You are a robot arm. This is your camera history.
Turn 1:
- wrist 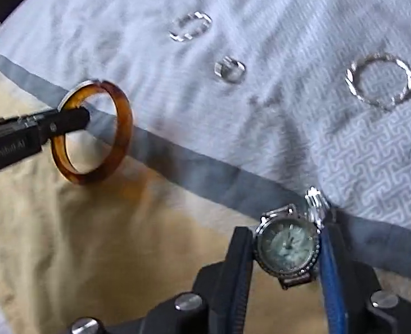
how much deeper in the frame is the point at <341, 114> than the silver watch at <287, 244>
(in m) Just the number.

0.065

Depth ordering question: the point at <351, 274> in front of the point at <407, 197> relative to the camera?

yep

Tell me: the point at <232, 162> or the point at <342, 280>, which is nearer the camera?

point at <342, 280>

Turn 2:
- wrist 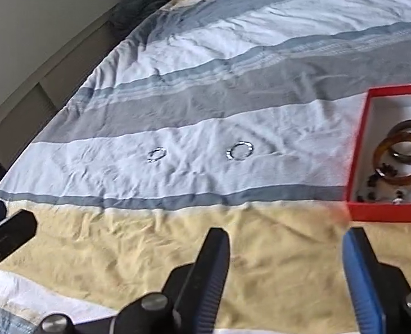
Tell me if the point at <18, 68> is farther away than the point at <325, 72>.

yep

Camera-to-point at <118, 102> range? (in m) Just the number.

0.924

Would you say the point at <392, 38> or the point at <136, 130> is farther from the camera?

point at <136, 130>

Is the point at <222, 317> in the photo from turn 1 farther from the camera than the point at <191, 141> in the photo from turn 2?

nope

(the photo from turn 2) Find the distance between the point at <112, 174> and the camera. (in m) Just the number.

0.662

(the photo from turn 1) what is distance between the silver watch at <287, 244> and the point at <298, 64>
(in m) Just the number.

0.137

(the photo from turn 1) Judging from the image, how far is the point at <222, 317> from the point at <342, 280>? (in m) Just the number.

0.033

